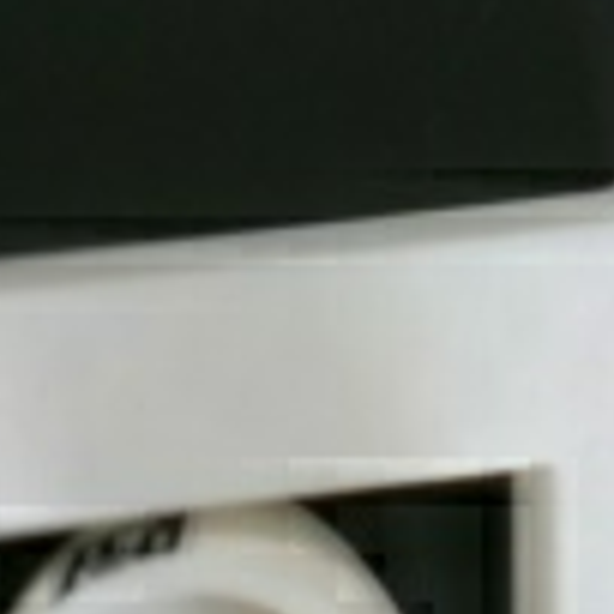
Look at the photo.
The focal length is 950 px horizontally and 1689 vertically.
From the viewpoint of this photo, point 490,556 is 17 centimeters away.
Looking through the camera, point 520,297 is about 14 centimeters away.
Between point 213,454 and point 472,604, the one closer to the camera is point 213,454.
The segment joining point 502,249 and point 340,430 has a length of 3 centimeters.
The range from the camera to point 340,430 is 14 centimeters.
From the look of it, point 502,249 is 14 centimeters from the camera.
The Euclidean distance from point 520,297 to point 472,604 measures 4 centimeters.
